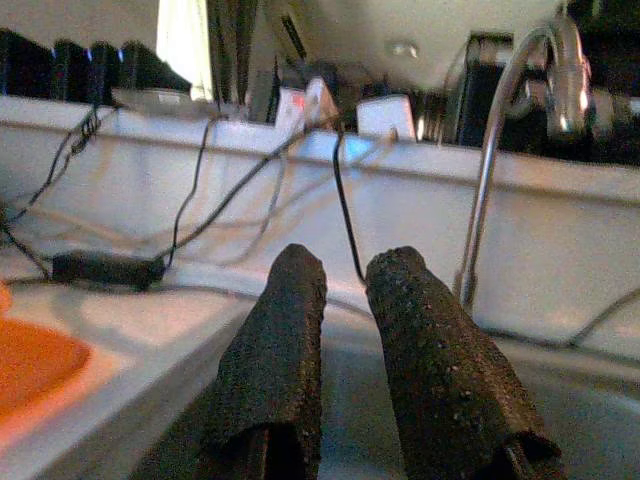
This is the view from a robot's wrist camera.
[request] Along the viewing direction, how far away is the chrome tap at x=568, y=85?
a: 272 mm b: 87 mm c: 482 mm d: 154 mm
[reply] a
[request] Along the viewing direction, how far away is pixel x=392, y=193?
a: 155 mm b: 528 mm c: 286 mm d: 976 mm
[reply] b
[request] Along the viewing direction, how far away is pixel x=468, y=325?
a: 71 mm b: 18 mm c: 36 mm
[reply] a
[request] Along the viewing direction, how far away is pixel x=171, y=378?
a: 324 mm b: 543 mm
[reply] a
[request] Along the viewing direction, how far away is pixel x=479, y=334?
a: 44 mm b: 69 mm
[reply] b
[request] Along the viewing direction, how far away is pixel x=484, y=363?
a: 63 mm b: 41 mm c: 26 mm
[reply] a
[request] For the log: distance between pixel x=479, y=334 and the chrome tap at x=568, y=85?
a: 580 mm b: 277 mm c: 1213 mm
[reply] b
